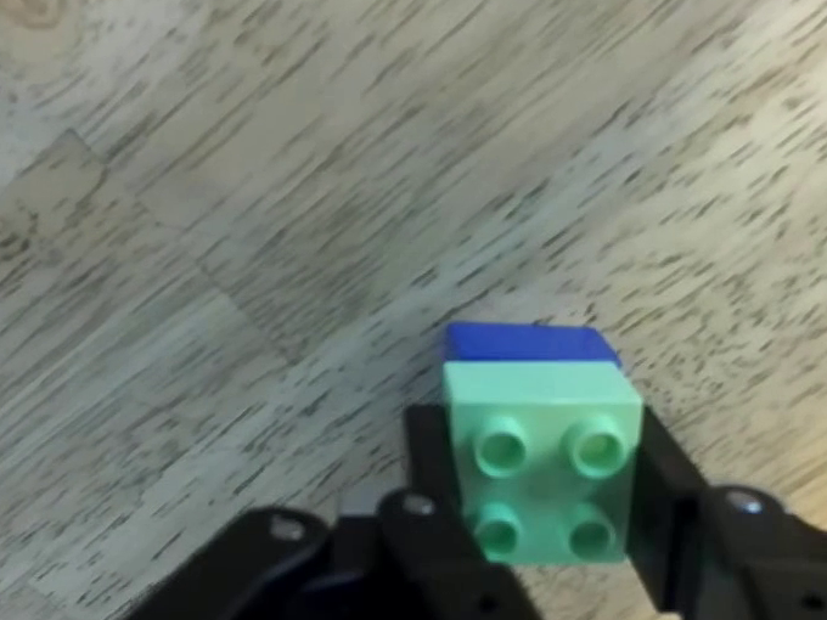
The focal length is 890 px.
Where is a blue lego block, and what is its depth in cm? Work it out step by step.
Location: (527, 342)
Edges: (444, 341), (610, 344)
Size in pixels = √((610 − 444)² + (344 − 341)²) = 166 px
Real size ≈ 3.1 cm
Distance from the camera = focal length × real size / size in pixels = 890 × 3.1 / 166 = 16.6 cm
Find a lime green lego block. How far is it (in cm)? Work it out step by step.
Location: (544, 458)
Edges: (543, 361), (543, 563)
Size in pixels = 563 − 361 = 202 px
Real size ≈ 3.5 cm
Distance from the camera = focal length × real size / size in pixels = 890 × 3.5 / 202 = 15.4 cm
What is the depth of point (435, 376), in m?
0.185
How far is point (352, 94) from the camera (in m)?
0.163
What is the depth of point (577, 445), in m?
0.147
